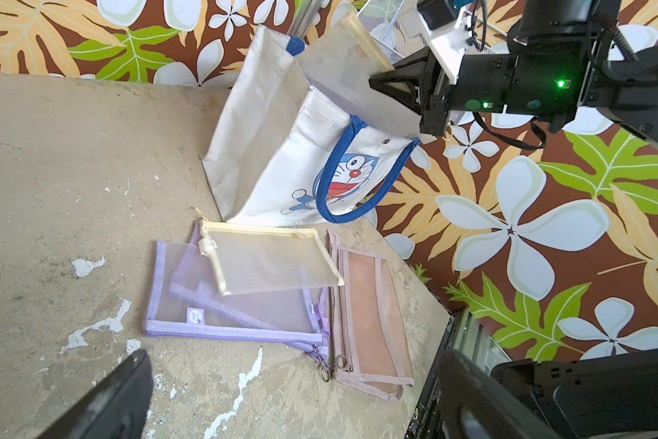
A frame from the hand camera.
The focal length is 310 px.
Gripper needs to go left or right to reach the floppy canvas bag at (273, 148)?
left
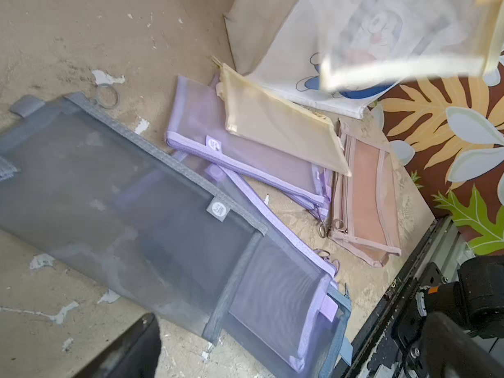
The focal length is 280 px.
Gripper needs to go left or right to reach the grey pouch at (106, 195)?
left
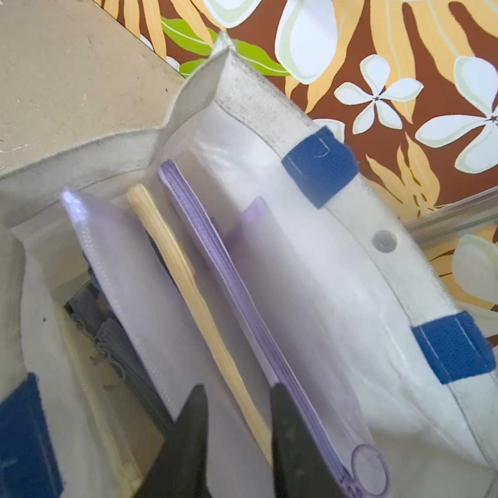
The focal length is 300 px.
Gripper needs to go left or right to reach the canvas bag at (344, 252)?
right
